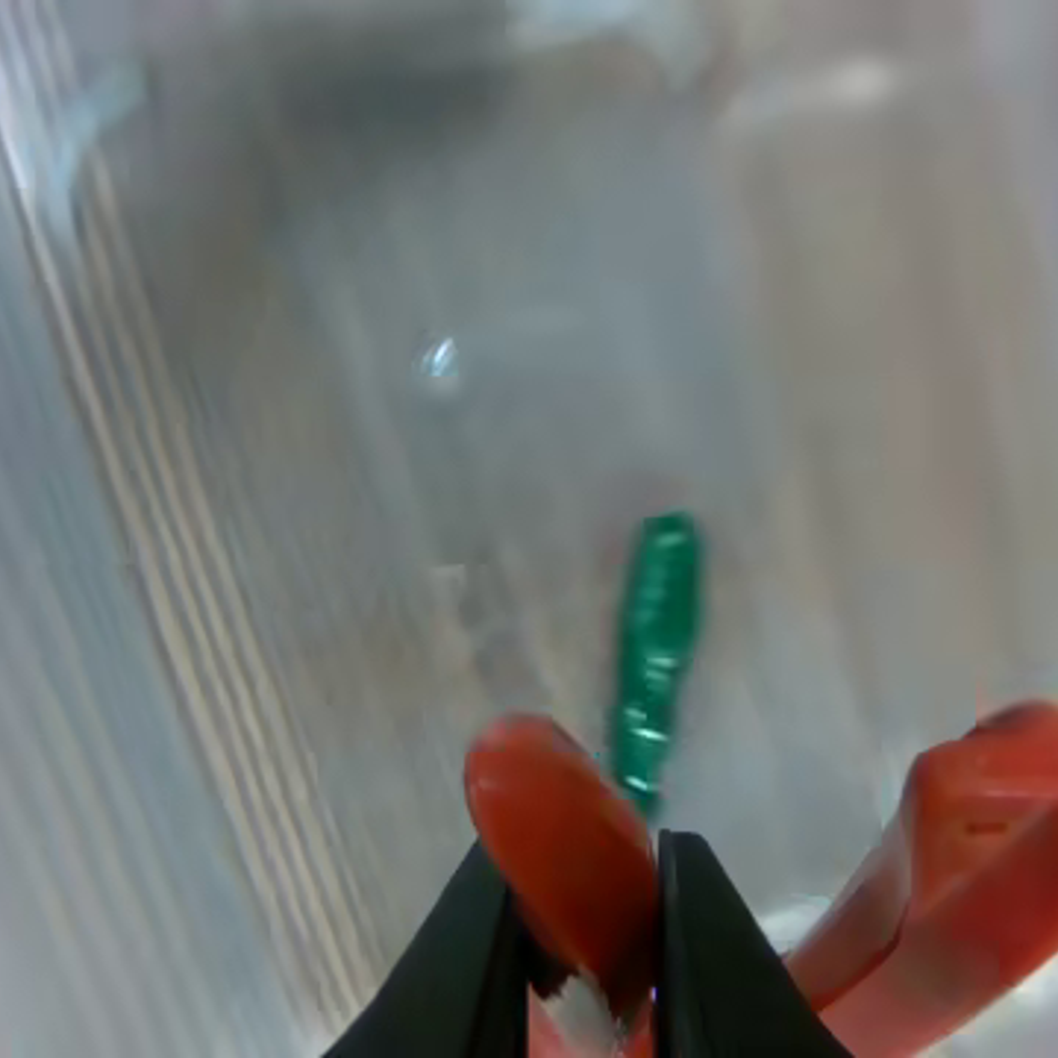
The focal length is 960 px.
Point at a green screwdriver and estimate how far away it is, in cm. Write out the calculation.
Location: (659, 648)
Opposite edges: (616, 661), (690, 667)
Size in the image = sqrt((690 - 616)**2 + (667 - 661)**2) = 74 px
True size ~ 1.8 cm
Depth = focal length * true size / size in the image = 960 * 1.8 / 74 = 23.4 cm
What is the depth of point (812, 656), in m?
0.24
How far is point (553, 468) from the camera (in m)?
0.23
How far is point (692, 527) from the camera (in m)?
0.23
